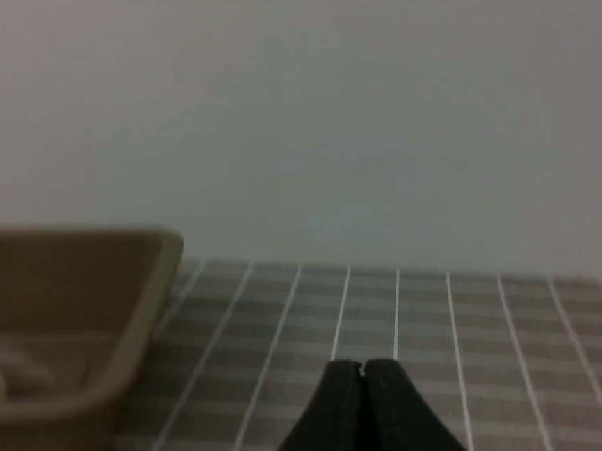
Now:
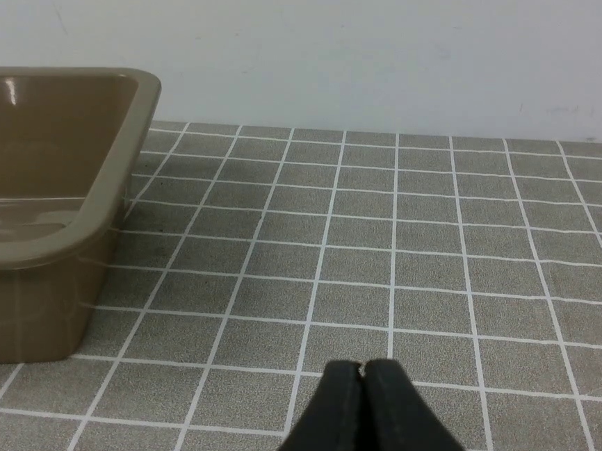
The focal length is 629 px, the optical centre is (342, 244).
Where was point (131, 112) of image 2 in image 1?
[156, 262]
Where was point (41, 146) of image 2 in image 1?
[70, 287]
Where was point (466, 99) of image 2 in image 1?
[462, 237]
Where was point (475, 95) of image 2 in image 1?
[469, 234]
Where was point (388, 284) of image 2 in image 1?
hidden
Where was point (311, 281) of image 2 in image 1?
hidden
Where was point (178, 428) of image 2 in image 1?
out of view
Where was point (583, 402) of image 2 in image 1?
out of view
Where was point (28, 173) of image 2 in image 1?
[57, 311]
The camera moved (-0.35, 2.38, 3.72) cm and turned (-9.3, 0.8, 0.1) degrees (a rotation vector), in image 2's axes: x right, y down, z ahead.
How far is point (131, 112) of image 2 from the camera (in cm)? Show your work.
Same point in image 1: (156, 262)
Lens distortion: small
With the camera's turn undone = (156, 262) rotated by (9.3, -0.8, -0.1) degrees = (145, 160)
Shift in y = 160 - 112 = 48 px
Pixels from centre = 160 - 244 = -84 px
Depth = (focal length × move down - pixels from centre × move ahead) / shift = (629 × 2.38 - (-84) × 3.72) / 48 = (1497.02 - (-312.48)) / 48 = 1809.5 / 48 = 37.7 cm
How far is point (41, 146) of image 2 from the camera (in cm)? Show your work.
Same point in image 1: (70, 287)
Lens distortion: small
With the camera's turn undone = (70, 287) rotated by (9.3, -0.8, -0.1) degrees = (59, 185)
Shift in y = 185 - 146 = 39 px
Pixels from centre = 185 - 244 = -59 px
Depth = (focal length × move down - pixels from centre × move ahead) / shift = (629 × 2.38 - (-59) × 3.72) / 39 = (1497.02 - (-219.48)) / 39 = 1716.5 / 39 = 44.0 cm
